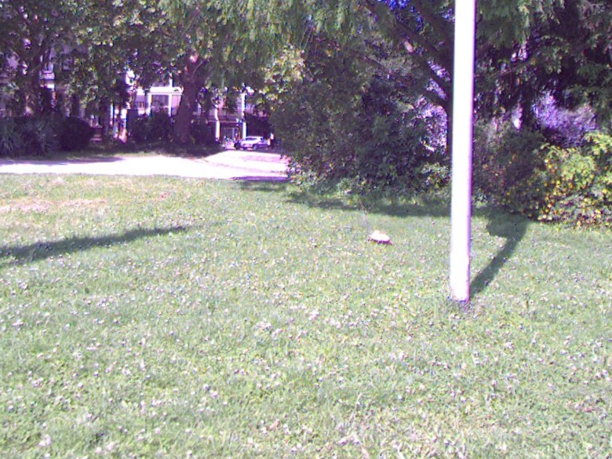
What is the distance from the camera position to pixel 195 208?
1141 cm

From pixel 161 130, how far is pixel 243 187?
90.6 ft

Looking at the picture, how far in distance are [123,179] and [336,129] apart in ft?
15.3

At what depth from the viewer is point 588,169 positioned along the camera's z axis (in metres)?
11.8

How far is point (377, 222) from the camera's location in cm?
1083

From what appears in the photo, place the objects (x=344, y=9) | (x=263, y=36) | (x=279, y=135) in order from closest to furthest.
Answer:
(x=344, y=9) < (x=263, y=36) < (x=279, y=135)

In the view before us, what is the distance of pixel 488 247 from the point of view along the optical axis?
9.30 m

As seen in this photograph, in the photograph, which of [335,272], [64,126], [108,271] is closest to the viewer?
[108,271]

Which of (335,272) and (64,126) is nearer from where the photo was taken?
(335,272)

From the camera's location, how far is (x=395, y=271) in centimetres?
726

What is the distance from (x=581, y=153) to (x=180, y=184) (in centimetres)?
737

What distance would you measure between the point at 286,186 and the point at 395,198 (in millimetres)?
3113

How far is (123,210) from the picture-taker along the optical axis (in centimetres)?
1066

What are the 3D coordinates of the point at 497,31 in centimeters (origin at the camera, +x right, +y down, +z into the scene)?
(244, -244, 1005)

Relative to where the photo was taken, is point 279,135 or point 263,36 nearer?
point 263,36

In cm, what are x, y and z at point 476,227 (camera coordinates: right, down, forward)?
(222, -4, 1061)

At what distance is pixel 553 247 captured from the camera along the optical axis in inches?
373

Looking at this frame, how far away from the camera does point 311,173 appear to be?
16.0 metres

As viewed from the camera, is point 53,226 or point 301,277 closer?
point 301,277

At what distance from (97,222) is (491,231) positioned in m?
5.05

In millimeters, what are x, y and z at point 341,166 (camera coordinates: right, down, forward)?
(710, -1249, 16007)

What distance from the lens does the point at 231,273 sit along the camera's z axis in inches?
269

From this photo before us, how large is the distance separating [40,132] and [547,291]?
26.1 meters
